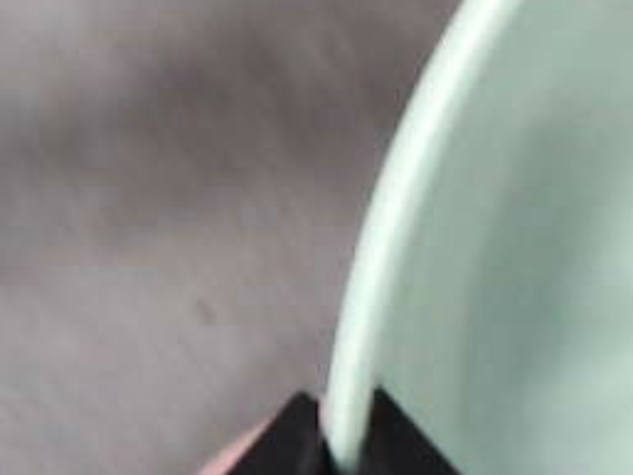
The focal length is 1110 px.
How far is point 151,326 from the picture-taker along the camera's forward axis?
0.397m

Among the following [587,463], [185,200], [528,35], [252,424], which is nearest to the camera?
[528,35]

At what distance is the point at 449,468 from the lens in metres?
0.102

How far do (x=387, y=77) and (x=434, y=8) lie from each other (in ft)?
0.123

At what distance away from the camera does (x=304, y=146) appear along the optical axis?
1.383 feet

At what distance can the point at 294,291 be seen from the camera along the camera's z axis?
40.0cm

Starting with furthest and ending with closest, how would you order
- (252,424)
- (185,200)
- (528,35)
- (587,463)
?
(185,200), (252,424), (587,463), (528,35)

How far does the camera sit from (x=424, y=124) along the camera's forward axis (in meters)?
0.103

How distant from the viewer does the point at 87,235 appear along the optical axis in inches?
16.16

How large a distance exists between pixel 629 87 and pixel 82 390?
284mm

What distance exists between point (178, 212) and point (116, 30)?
85 millimetres

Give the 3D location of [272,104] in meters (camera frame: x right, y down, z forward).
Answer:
(-0.017, -0.052, 0.428)

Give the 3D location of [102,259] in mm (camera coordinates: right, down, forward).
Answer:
(-78, 8, 406)

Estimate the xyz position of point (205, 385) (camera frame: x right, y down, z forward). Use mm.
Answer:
(-38, 51, 388)

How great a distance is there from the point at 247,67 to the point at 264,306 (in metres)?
0.099

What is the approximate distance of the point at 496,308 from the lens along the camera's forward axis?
14.4cm

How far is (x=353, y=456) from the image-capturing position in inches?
4.28

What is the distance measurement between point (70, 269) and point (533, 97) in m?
0.297

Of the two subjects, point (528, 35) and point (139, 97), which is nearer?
point (528, 35)

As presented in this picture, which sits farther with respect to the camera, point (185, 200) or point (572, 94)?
point (185, 200)

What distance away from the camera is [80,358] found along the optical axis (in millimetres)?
393

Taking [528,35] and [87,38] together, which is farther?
[87,38]
